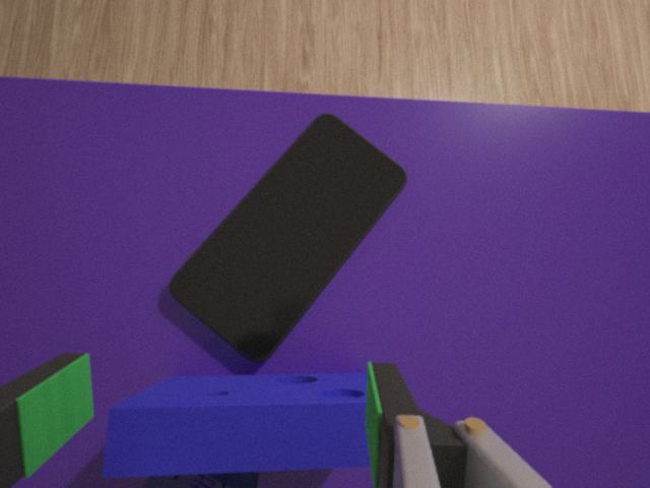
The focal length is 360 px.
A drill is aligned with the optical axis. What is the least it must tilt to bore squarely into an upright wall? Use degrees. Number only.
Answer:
78
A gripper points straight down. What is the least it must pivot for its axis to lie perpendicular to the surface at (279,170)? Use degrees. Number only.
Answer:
1
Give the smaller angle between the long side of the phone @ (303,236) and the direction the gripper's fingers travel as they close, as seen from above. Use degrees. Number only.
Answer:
53
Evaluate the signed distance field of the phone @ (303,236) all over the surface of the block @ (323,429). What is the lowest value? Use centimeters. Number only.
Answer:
0.8
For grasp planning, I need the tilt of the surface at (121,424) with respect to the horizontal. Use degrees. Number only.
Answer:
0
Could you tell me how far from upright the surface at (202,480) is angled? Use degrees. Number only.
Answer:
0
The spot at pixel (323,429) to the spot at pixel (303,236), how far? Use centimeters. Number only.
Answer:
11.5
